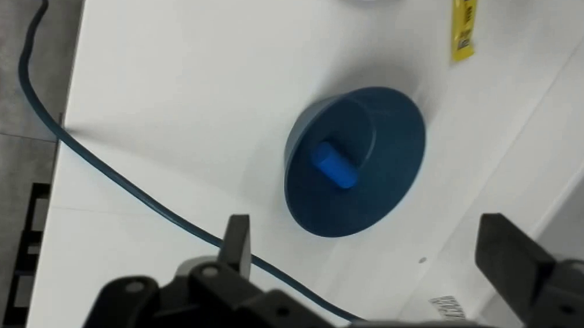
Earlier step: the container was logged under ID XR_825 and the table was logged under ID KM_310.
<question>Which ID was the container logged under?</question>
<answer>XR_825</answer>
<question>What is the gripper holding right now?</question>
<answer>Nothing</answer>
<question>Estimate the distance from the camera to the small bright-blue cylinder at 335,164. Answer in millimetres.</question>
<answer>approx. 495 millimetres</answer>
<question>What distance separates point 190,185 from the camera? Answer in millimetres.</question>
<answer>approx. 470 millimetres</answer>
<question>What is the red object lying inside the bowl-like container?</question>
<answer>The object inside the container is blue, not red, and it looks like a small cylinder.</answer>
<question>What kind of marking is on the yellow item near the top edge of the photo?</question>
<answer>Lettering</answer>
